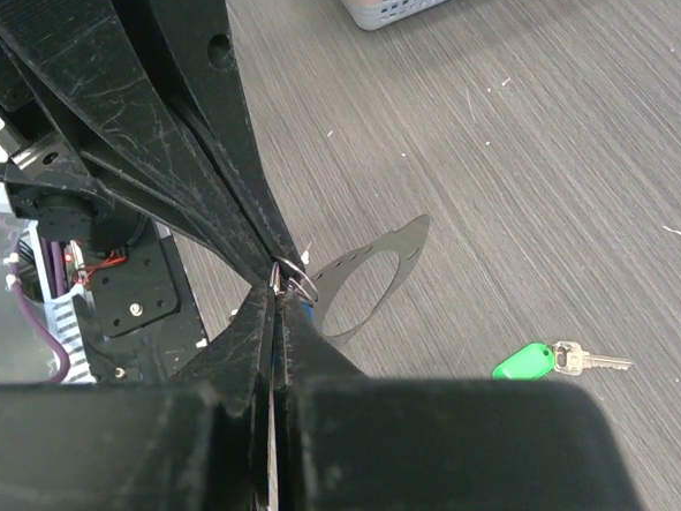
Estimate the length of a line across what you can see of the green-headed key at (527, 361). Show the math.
True span ≈ 3.5 cm
Edges: (504, 361), (553, 361)
Span in pixels = 553 - 504 = 49 px
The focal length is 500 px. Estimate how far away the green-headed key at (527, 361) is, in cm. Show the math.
Depth = focal length * true span / span in pixels = 500 * 3.5 / 49 = 35.7 cm
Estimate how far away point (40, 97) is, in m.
0.126
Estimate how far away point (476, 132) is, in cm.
44.1
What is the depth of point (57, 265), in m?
0.452
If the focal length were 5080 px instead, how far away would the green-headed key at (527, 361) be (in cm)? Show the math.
Depth = focal length * true span / span in pixels = 5080 * 3.5 / 49 = 362.9 cm
